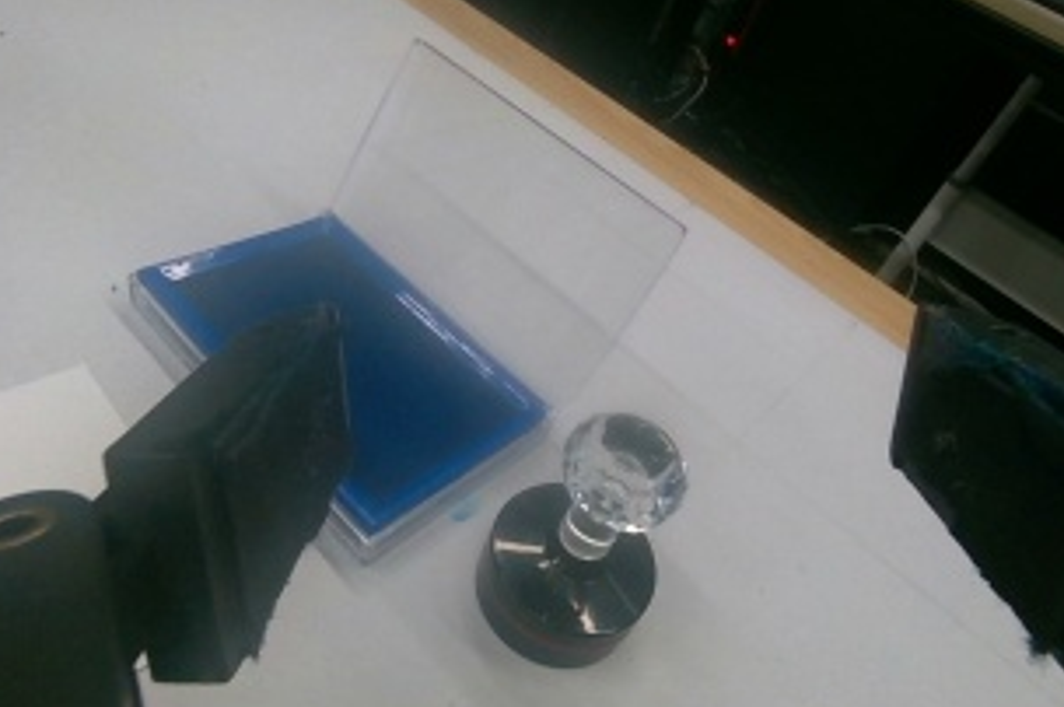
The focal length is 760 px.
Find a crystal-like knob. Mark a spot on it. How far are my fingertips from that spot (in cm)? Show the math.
Where the fingertips would meet: pixel (621, 383), depth ≈ 11.2 cm
Crystal-like knob: pixel (621, 456), depth ≈ 20.1 cm
Forward = object depth − fingertip depth = 20.1 − 11.2 = 8.9 cm
Right of the fingertips ≈ 0.7 cm
Down from the fingertips ≈ 2.6 cm
Total distance = √(forward² + right² + down²) = √(8.9² + 0.7² + 2.6²) = 9.3 cm
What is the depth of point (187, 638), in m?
0.068
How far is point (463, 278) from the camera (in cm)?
30.4
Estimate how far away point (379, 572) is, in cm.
23.0
